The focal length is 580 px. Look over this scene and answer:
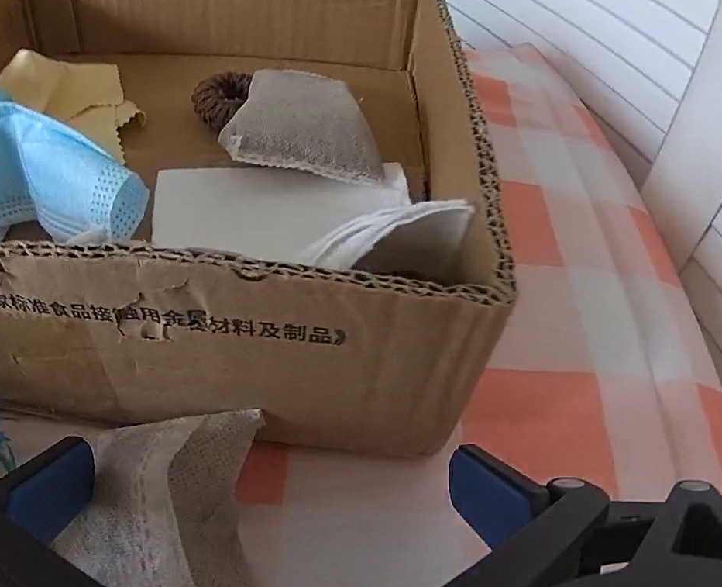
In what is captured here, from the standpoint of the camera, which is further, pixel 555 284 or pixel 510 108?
pixel 510 108

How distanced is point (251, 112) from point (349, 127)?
3.9 cm

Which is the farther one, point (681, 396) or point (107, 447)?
point (681, 396)

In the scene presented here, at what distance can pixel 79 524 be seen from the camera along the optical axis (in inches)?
4.89

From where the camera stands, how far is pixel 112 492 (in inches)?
4.98

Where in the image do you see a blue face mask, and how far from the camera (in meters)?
[15,177], 0.186 meters

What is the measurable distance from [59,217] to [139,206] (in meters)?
0.032

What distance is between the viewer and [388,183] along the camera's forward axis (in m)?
0.220

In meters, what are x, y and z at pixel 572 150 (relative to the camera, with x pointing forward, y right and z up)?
(0.315, 0.125, 0.083)

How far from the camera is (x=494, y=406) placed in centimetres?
19.3

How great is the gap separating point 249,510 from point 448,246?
0.095 meters

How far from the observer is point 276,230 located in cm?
20.0

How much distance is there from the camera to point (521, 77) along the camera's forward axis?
36.6 centimetres

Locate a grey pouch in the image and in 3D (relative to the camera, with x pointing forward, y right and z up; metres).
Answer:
[309, 131], at (0.215, -0.019, 0.062)

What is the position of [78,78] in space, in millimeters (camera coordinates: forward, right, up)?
(267, -147, 117)

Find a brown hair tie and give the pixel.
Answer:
[220, 92]

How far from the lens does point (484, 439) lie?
18.4 centimetres

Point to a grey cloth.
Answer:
[170, 488]

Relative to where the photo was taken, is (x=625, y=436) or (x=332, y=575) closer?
(x=332, y=575)

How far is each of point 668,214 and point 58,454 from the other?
318mm

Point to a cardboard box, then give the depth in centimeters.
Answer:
[154, 340], 13.0 centimeters

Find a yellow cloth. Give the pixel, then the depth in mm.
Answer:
[69,88], 259 mm

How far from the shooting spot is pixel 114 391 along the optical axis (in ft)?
0.491
